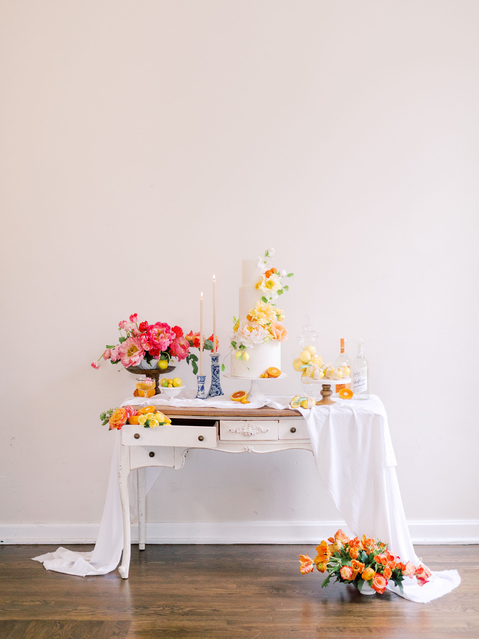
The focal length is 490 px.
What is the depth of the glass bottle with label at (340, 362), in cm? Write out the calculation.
Endpoints: (342, 338), (343, 388)
Physical span: about 23.8 cm
Apparent span = sqrt((343 - 342)^2 + (388 - 338)^2) = 50 px
Distance from the camera = focal length * physical span / apparent span = 490 * 23.8 / 50 = 233.2 cm
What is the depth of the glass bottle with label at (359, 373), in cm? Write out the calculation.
Endpoints: (360, 339), (360, 399)
Physical span: about 28.4 cm
Apparent span = 399 - 339 = 60 px
Distance from the camera = focal length * physical span / apparent span = 490 * 28.4 / 60 = 231.9 cm
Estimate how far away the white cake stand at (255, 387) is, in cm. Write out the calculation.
Endpoints: (223, 375), (286, 374)
Physical span: about 29.8 cm
Apparent span = sqrt((286 - 223)^2 + (375 - 374)^2) = 63 px
Distance from the camera = focal length * physical span / apparent span = 490 * 29.8 / 63 = 231.8 cm
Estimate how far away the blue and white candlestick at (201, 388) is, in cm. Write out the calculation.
Endpoints: (202, 375), (201, 399)
Physical span: about 11.4 cm
Apparent span = sqrt((202 - 201)^2 + (399 - 375)^2) = 24 px
Distance from the camera = focal length * physical span / apparent span = 490 * 11.4 / 24 = 232.8 cm
